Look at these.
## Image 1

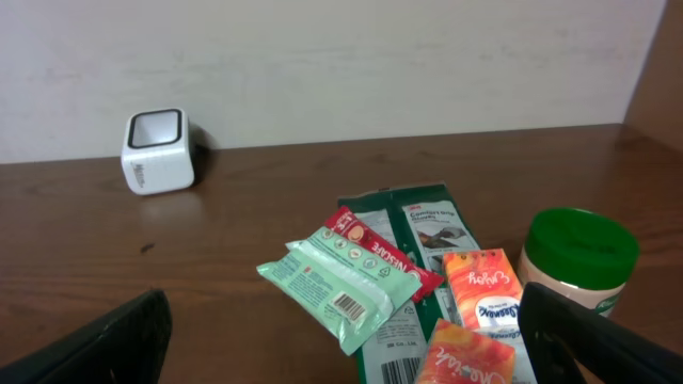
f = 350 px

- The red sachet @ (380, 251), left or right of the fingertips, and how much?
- Right by 3.9 centimeters.
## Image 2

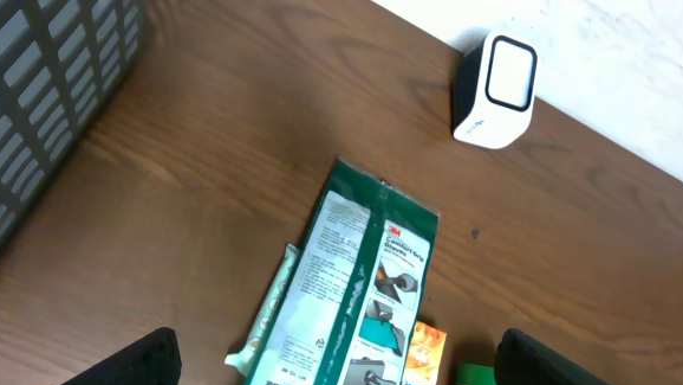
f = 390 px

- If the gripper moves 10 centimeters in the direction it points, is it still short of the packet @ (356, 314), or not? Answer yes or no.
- Yes.
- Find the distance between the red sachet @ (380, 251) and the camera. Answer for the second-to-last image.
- 33.5 centimeters.
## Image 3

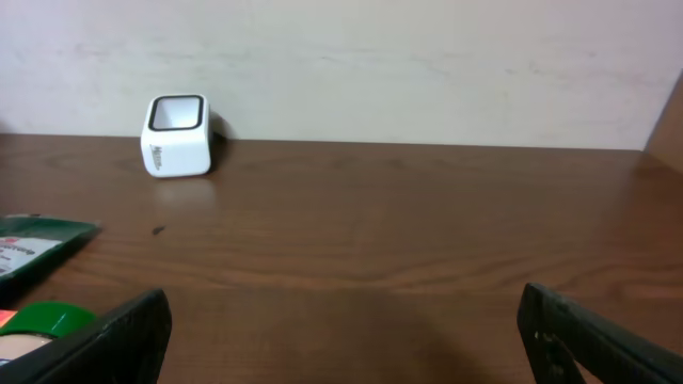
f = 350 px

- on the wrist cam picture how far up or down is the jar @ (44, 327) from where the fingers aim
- Down by 8.8 centimeters.
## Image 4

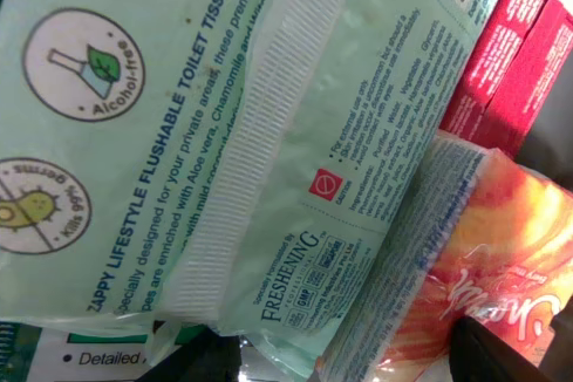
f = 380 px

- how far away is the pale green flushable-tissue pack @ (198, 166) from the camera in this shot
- 5.5 centimeters.
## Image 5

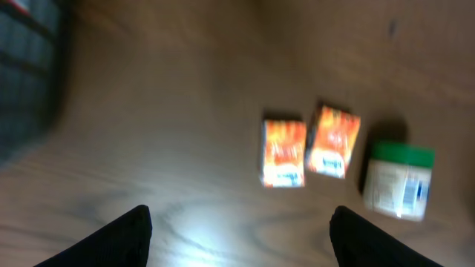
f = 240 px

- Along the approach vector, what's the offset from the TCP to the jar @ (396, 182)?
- 15.2 centimeters.
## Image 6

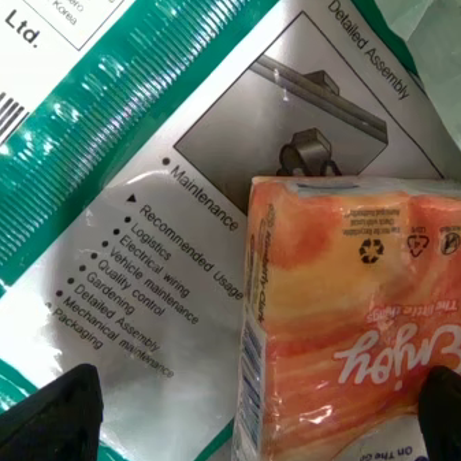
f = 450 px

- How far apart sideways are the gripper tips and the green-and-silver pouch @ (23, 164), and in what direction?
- Left by 4.7 centimeters.
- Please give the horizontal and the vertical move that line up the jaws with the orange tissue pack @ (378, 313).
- Right by 2.3 centimeters, then up by 2.4 centimeters.
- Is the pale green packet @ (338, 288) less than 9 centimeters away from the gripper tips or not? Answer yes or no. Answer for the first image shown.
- No.
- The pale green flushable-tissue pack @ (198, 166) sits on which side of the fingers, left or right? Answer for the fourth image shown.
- Left.
